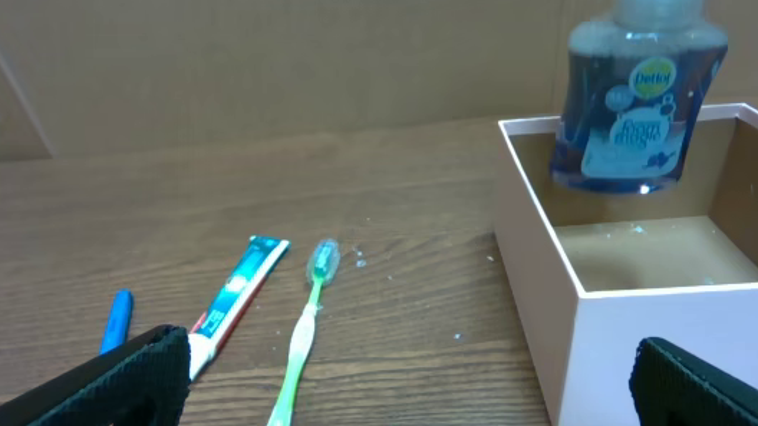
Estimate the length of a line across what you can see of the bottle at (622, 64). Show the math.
Actual span ≈ 7.4 cm
Edge pixels: (570, 57), (712, 78)
Span in the image = √((712 − 570)² + (78 − 57)²) = 144 px
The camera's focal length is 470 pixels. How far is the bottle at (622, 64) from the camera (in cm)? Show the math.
Distance = focal length × actual span ÷ span in the image = 470 × 7.4 ÷ 144 = 24.2 cm
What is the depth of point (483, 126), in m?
0.593
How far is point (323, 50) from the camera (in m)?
0.564
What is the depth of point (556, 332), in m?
0.234
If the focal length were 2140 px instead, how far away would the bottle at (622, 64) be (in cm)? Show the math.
Distance = focal length × actual span ÷ span in the image = 2140 × 7.4 ÷ 144 = 110.0 cm
